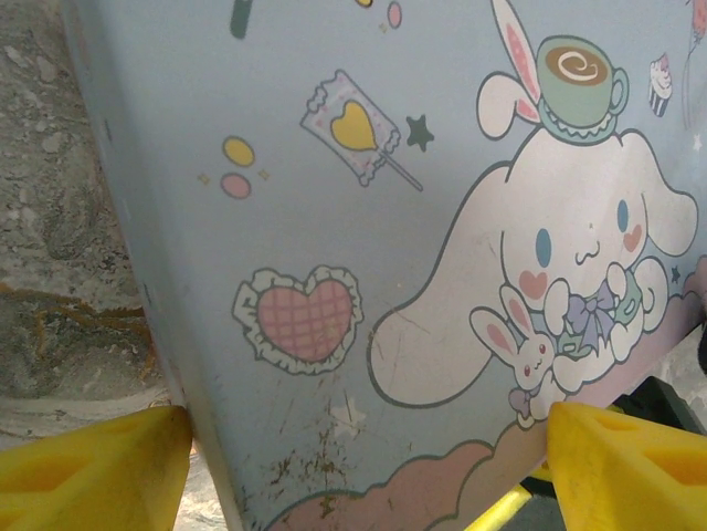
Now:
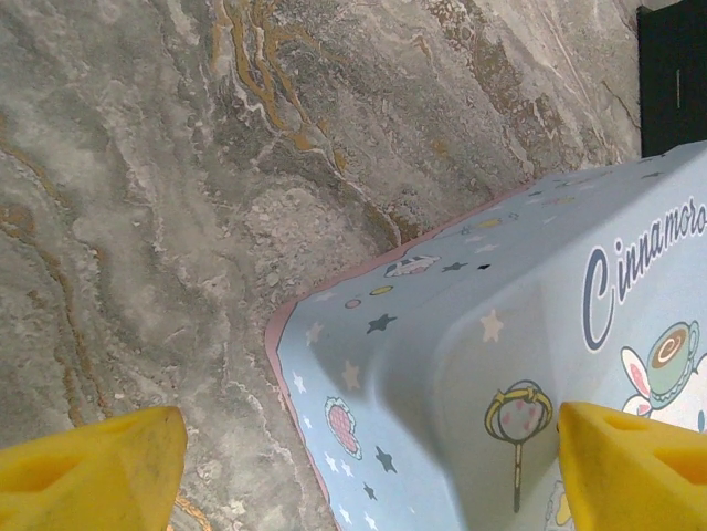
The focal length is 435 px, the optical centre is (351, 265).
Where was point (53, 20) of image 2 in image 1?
out of view
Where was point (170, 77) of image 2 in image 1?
out of view
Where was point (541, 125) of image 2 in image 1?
out of view
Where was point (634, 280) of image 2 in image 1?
out of view
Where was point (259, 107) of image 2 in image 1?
out of view
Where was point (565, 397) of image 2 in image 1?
moved
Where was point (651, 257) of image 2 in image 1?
out of view
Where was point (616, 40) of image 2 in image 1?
out of view
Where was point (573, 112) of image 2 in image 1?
out of view
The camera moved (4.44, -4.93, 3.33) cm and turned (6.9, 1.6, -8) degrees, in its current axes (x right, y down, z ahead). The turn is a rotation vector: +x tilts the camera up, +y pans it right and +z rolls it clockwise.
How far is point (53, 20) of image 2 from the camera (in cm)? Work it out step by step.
In image 1: out of view, so can't triangulate
Depth by eye ≈ 10.1 cm
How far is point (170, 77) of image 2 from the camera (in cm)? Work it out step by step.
In image 1: out of view, so can't triangulate
Depth by eye ≈ 11.6 cm
